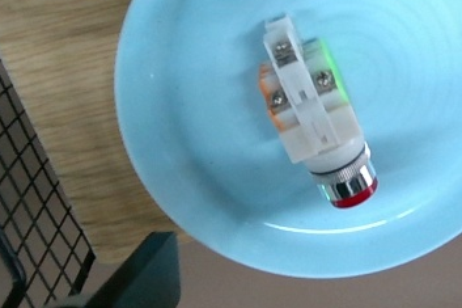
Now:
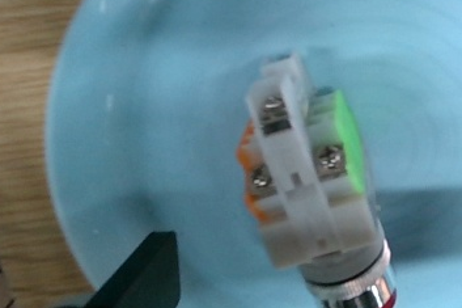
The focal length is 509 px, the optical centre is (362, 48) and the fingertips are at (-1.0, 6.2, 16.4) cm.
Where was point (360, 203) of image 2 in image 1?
[347, 108]
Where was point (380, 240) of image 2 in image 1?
[362, 139]
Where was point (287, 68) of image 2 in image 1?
[285, 23]
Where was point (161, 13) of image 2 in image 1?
out of view
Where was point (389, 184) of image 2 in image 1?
[363, 105]
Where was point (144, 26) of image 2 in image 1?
[176, 6]
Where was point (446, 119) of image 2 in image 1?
[399, 53]
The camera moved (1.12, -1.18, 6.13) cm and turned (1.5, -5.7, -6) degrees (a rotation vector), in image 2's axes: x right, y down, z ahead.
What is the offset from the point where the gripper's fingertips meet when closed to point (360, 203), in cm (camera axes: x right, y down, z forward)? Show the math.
Match in image 1: (347, 108)
Lens distortion: small
Corrected for the turn = (347, 108) rotated by (-1.5, 5.7, 6) degrees = (391, 122)
Parallax in y = 122 - 203 = -81 px
Pixels from centre = 122 - 48 = 74 px
Depth = (focal length × move down - pixels from centre × move ahead) / parallax = (509 × (-1.18) - 74 × 6.13) / (-81) = (-600.62 - 453.62) / (-81) = -1054.24 / (-81) = 13.0 cm
Right of the camera = (x - centre x) × depth / focal length = (360 - 362) × 13.0 / 509 = -0.1 cm
Down from the camera = (y - centre y) × depth / focal length = (203 - 48) × 13.0 / 509 = 4.0 cm
From the fingertips = (right, down, depth) - fingertips = (-0.1, 4.0, 13.0) - (-1.0, 6.2, 16.4) = (0.9, -2.2, -3.4) cm
Between the fingers? no
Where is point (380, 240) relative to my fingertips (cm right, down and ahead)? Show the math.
Match in image 1: (362, 139)
Lens distortion: small
Corrected for the turn = (362, 139) rotated by (-1.5, 5.7, 6) degrees = (403, 155)
Parallax in y = 155 - 240 = -85 px
Pixels from centre = 155 - 48 = 107 px
Depth = (focal length × move down - pixels from centre × move ahead) / parallax = (509 × (-1.18) - 107 × 6.13) / (-85) = (-600.62 - 655.91) / (-85) = -1256.53 / (-85) = 14.8 cm
Right of the camera = (x - centre x) × depth / focal length = (380 - 362) × 14.8 / 509 = 0.5 cm
Down from the camera = (y - centre y) × depth / focal length = (240 - 48) × 14.8 / 509 = 5.6 cm
From the fingertips = (right, down, depth) - fingertips = (0.5, 5.6, 14.8) - (-1.0, 6.2, 16.4) = (1.5, -0.6, -1.6) cm
Between the fingers? yes
